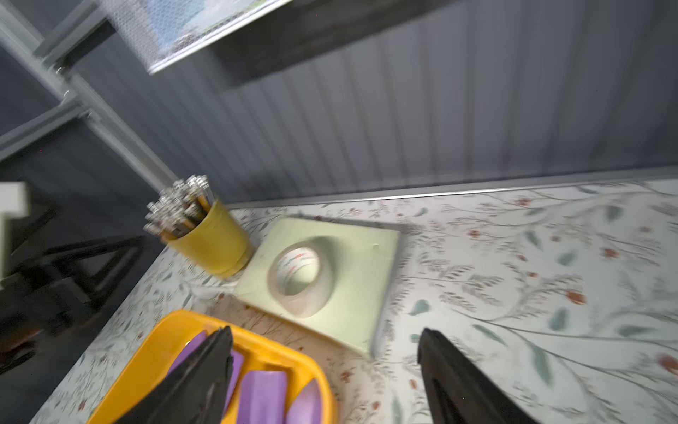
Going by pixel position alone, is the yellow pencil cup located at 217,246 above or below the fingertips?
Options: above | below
above
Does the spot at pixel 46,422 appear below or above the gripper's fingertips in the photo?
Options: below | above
below
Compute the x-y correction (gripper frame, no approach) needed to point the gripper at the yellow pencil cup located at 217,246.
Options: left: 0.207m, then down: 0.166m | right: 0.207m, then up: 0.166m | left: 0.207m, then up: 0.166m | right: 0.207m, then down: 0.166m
left: 0.207m, then down: 0.166m
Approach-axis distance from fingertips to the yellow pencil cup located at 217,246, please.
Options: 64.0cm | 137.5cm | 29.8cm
29.8cm
